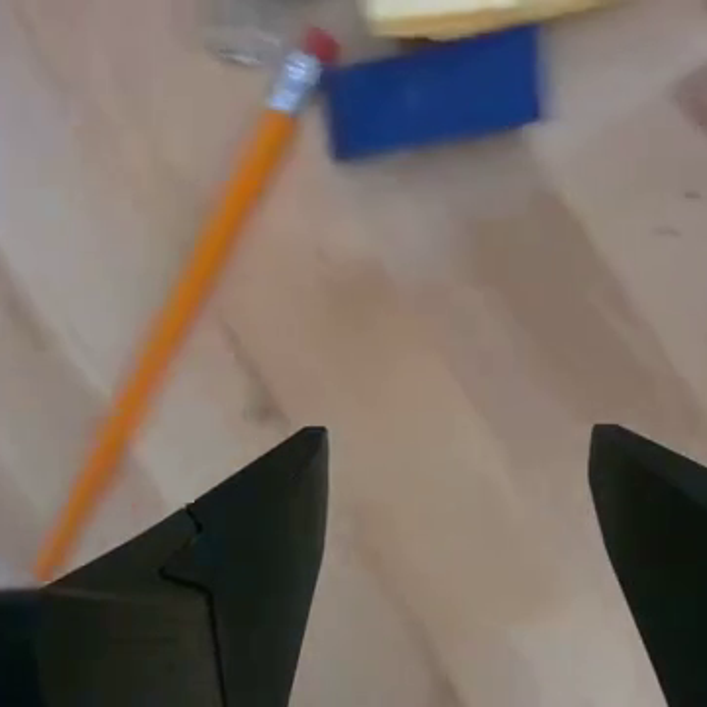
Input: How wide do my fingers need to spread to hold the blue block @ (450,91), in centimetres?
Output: Just about 2.0 centimetres.
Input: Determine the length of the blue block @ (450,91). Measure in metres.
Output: 0.047 metres, roughly.
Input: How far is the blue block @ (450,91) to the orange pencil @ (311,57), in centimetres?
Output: approx 3.5 centimetres
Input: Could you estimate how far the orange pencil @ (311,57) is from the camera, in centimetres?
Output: 14.7 centimetres.
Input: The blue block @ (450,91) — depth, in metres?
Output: 0.137 metres, roughly.
